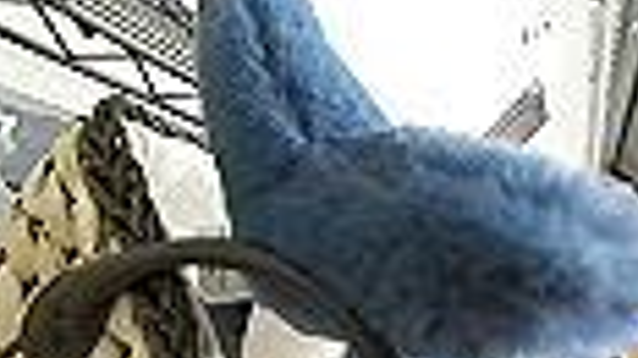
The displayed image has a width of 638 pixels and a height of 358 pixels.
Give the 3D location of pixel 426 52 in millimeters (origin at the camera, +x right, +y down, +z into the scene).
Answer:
(255, -301, 1230)

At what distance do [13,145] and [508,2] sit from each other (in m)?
1.173

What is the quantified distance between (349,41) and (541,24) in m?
0.771

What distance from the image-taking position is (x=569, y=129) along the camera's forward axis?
2387 millimetres

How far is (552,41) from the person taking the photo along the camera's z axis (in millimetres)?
1633

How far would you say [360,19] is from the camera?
1003 millimetres

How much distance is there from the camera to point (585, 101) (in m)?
2.271

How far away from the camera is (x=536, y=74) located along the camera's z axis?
67.67 inches

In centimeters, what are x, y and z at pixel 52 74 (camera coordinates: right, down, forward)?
(-36.4, -14.3, 66.6)

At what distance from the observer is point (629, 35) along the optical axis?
1936mm

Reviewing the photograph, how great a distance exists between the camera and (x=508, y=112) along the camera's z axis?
1801 mm

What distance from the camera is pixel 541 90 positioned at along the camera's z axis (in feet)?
6.056

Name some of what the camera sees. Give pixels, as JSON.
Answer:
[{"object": "cream woven basket", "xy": [2, 349]}]

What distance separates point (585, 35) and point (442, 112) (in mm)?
670

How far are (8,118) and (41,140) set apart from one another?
5.3 cm
